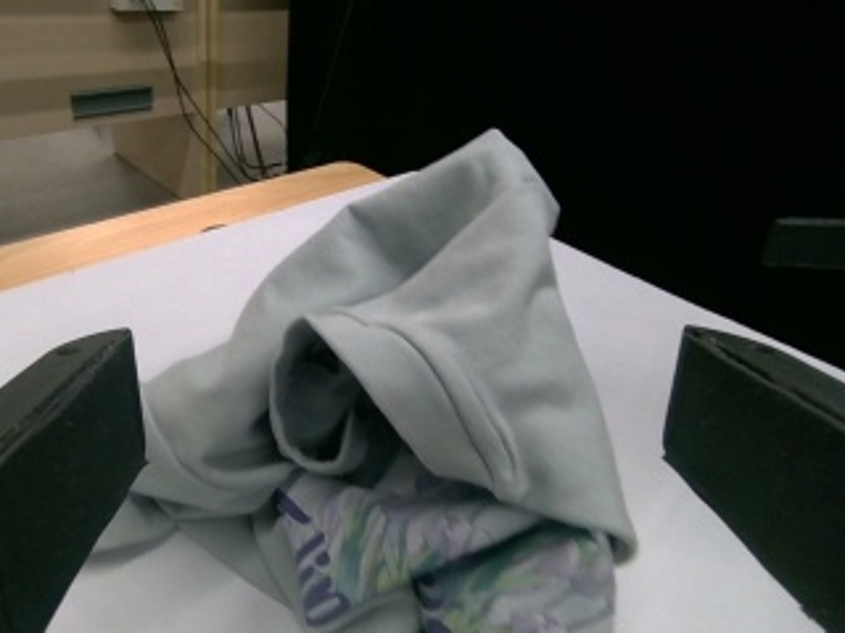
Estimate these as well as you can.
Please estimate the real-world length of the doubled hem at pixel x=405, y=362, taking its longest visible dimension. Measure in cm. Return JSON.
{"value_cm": 6.8}
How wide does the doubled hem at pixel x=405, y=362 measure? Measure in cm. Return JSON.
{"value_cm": 1.8}
